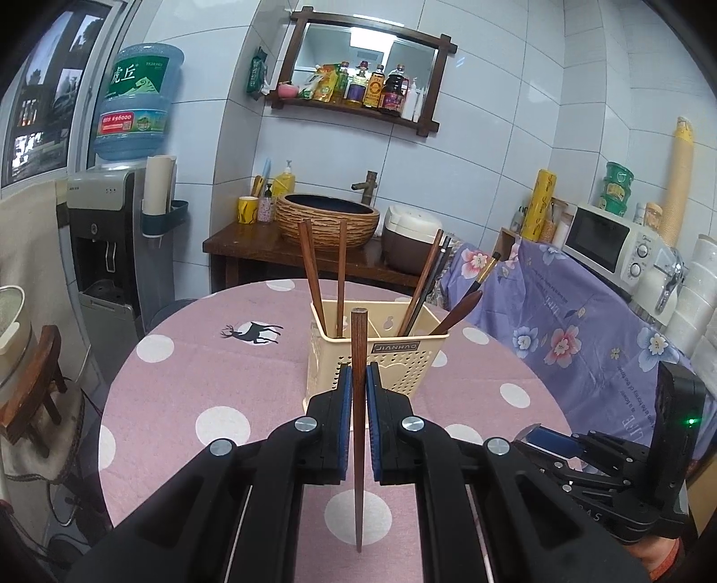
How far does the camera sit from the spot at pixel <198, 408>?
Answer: about 28.9cm
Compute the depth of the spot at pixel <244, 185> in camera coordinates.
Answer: about 104.4cm
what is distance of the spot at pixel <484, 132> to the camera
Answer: about 105.1cm
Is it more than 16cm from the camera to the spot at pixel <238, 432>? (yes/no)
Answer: yes
